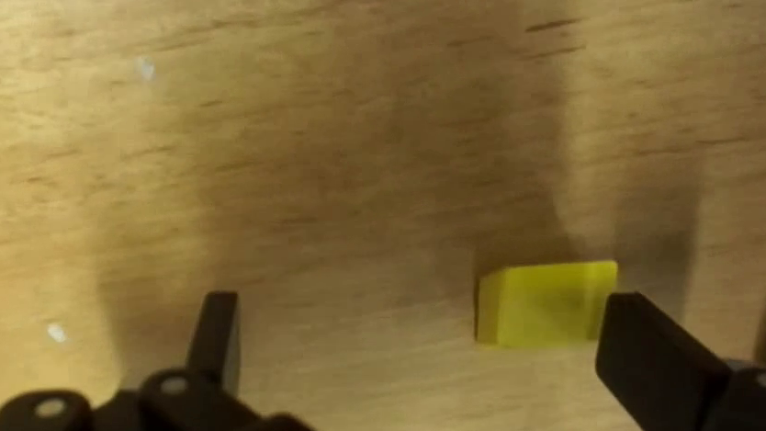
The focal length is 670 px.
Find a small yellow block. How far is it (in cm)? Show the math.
Location: (542, 301)
Edges: (478, 309), (604, 302)
Apparent span = √((604 − 478)² + (309 − 302)²) = 126 px
True span ≈ 2.9 cm
Depth = focal length × true span / apparent span = 670 × 2.9 / 126 = 15.4 cm
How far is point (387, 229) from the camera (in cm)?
17.0
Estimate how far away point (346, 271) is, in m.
0.174
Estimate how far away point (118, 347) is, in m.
0.179
